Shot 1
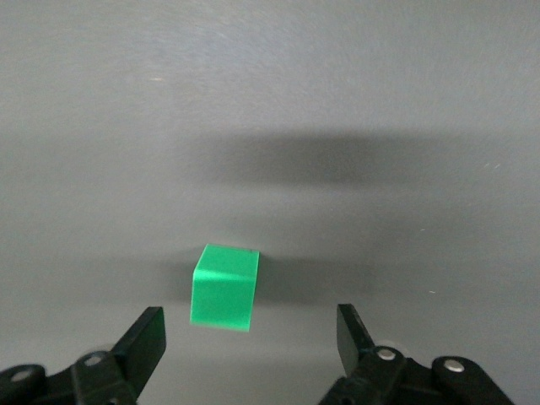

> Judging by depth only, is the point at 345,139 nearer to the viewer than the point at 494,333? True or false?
True.
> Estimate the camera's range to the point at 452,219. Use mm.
199 mm.
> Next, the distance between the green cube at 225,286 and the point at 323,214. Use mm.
That's roughly 72 mm.
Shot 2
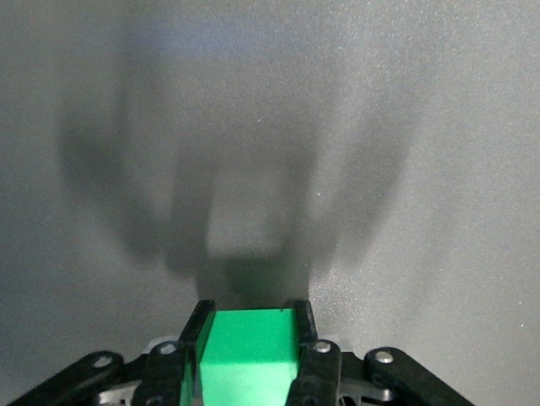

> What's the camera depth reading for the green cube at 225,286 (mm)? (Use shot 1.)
I'd estimate 178 mm.
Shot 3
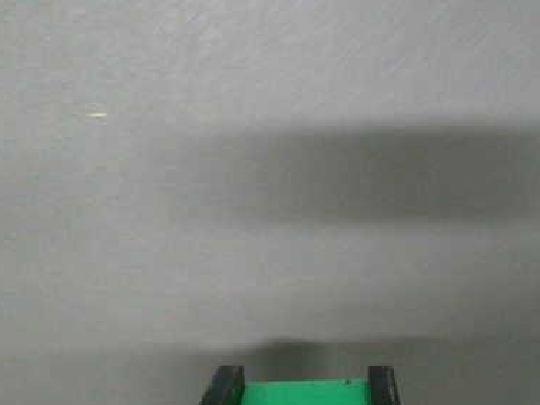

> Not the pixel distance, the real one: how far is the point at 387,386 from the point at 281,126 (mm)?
That's roughly 79 mm.
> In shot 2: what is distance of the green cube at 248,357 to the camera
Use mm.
Roughly 126 mm from the viewpoint.
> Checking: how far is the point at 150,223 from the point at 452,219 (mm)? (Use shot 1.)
roughly 186 mm
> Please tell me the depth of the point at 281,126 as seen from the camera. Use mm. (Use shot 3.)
Around 166 mm.
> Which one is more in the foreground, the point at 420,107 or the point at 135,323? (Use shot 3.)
The point at 420,107, I think.
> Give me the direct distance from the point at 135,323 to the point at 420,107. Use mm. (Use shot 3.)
113 mm
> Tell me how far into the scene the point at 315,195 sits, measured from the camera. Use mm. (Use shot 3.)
Estimated at 169 mm.
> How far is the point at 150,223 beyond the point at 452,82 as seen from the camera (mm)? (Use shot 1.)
Estimated 29 mm.
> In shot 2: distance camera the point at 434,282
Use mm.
Its depth is about 160 mm.
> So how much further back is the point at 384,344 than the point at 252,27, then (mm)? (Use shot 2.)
My estimate is 37 mm.
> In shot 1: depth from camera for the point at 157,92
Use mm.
The depth is 180 mm.
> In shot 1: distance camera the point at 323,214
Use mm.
Roughly 199 mm from the viewpoint.
